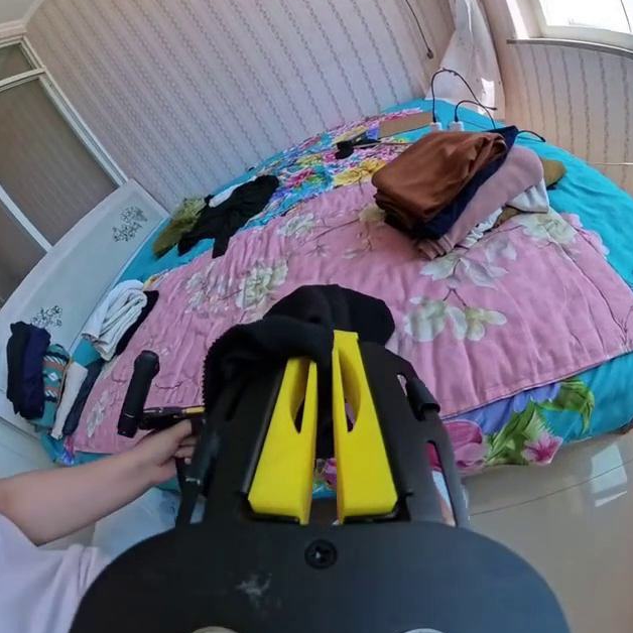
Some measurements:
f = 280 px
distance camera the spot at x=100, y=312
968 mm
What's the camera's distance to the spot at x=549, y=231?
470 mm
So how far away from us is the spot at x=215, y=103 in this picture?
1694 mm
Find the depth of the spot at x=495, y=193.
506 mm
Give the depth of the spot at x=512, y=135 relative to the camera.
469 mm
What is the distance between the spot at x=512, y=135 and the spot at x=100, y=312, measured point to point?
1453 mm
